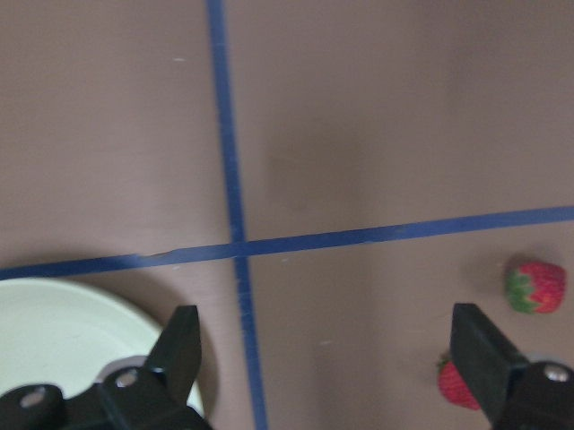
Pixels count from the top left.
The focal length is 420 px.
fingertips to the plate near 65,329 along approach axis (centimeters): 10
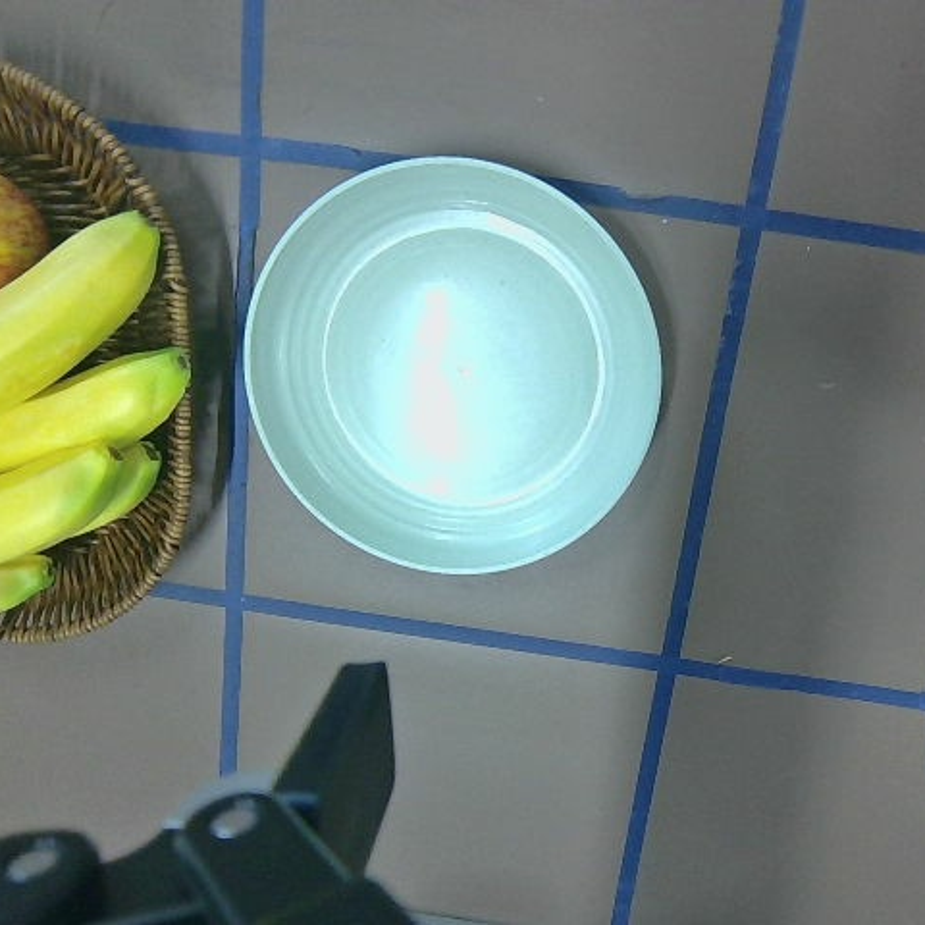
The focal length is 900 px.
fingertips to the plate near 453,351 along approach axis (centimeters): 29
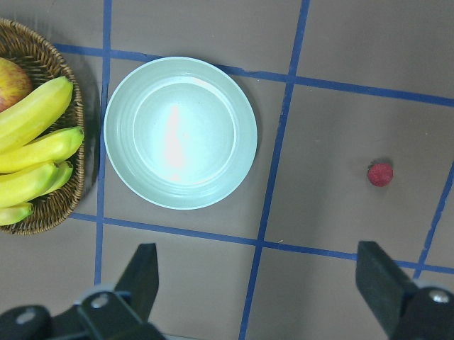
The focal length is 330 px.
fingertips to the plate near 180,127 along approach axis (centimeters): 29
